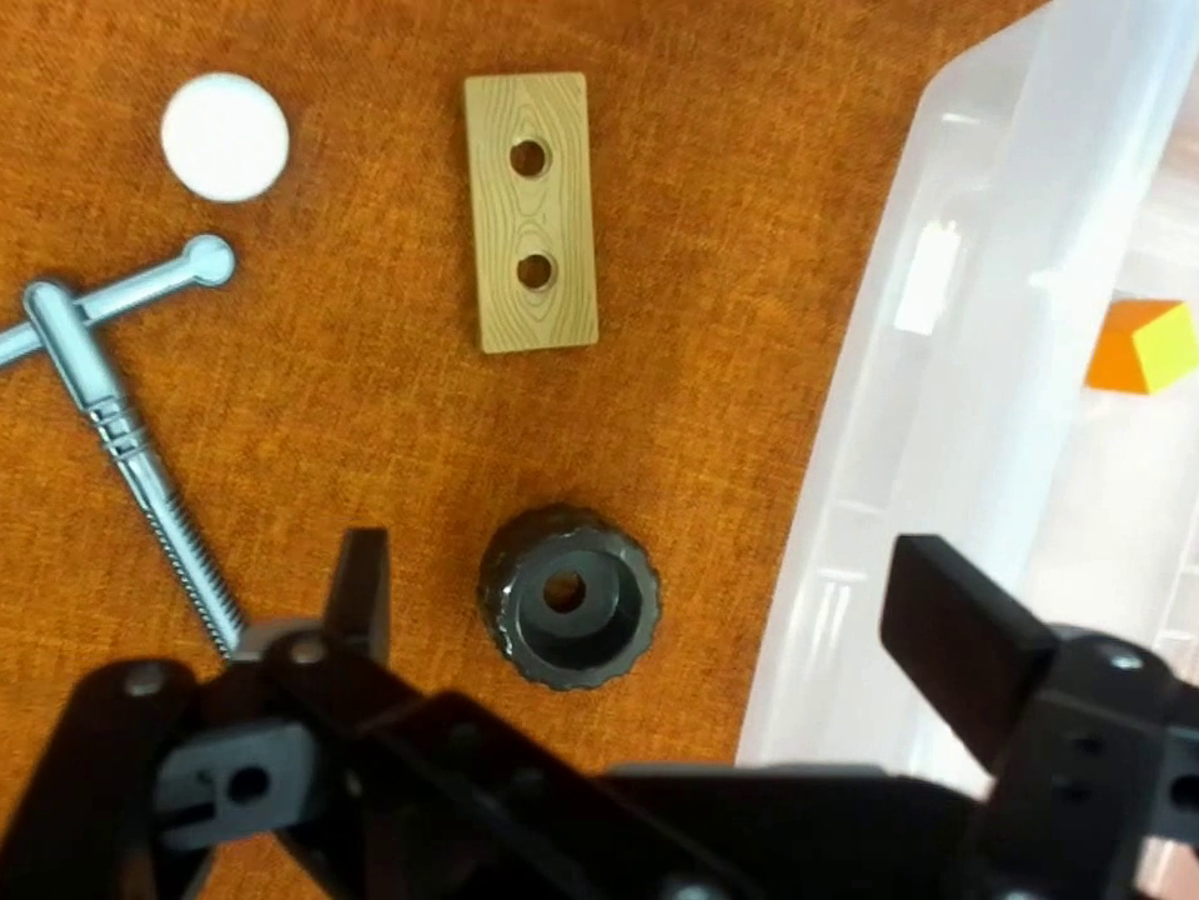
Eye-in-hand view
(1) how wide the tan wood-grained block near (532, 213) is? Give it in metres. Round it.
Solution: 0.04 m
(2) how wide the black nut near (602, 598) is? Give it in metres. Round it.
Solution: 0.06 m
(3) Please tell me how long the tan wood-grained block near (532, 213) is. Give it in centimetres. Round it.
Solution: 8 cm
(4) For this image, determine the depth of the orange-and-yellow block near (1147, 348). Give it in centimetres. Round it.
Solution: 31 cm
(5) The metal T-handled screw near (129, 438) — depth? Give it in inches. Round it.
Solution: 11 in
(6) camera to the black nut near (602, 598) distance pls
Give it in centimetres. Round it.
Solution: 31 cm
